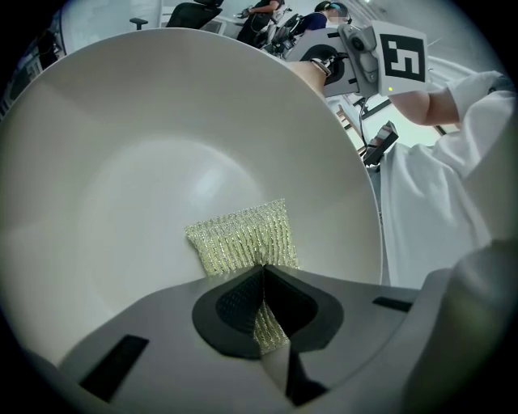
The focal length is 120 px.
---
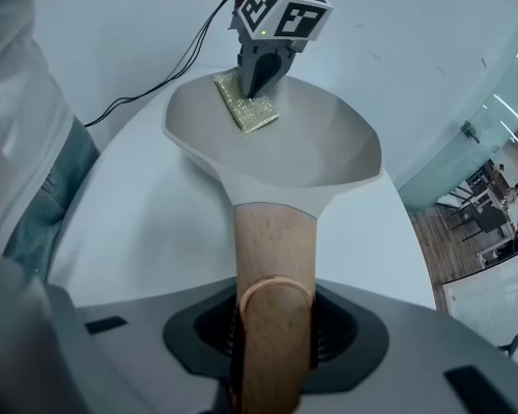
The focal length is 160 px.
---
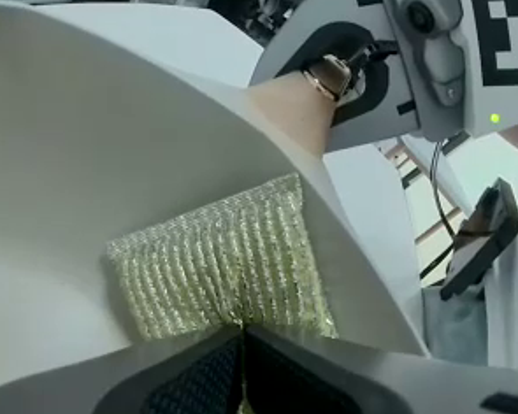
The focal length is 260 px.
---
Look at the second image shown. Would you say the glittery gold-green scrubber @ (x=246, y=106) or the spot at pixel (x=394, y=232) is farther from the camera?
the glittery gold-green scrubber @ (x=246, y=106)
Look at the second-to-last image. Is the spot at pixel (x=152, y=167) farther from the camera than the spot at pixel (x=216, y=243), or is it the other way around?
the spot at pixel (x=152, y=167)
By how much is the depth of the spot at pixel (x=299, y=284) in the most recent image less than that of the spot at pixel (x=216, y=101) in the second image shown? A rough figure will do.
0.12 m
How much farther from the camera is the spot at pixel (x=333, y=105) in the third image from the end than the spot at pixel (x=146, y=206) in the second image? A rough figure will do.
0.77 m
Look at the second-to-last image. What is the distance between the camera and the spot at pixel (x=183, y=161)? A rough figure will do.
approx. 0.22 m
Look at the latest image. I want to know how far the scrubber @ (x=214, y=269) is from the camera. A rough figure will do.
approx. 0.11 m
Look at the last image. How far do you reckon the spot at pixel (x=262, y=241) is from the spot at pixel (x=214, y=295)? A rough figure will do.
approx. 0.03 m
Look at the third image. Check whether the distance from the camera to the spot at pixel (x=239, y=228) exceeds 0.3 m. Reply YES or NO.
NO
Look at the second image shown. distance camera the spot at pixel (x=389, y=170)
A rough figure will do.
approx. 0.92 m
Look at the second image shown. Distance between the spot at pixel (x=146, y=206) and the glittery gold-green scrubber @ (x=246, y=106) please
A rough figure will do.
approx. 0.23 m
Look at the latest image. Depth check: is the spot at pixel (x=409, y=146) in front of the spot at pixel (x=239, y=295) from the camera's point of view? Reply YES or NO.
NO
